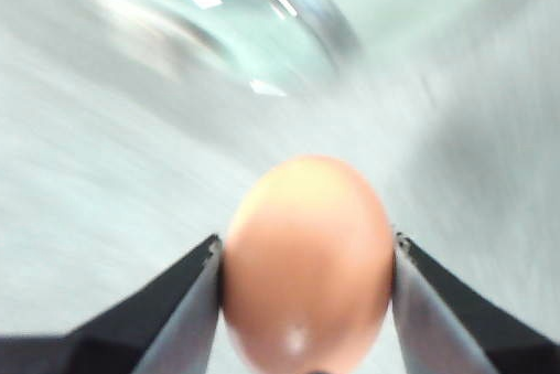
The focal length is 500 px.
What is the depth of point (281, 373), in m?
0.108
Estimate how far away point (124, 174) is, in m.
0.266
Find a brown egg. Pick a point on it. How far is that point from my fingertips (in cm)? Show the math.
Where the fingertips would meet: at (312, 246), depth ~ 13.4 cm
Brown egg: at (308, 252), depth ~ 10.8 cm
Ahead = object depth - fingertip depth = 10.8 - 13.4 = -2.6 cm
Right of the fingertips ~ -0.1 cm
Down from the fingertips ~ -0.4 cm
Distance = sqrt(ahead**2 + right**2 + down**2) = sqrt((-2.6)**2 + (-0.1)**2 + (-0.4)**2) = 2.6 cm
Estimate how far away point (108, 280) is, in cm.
26.2
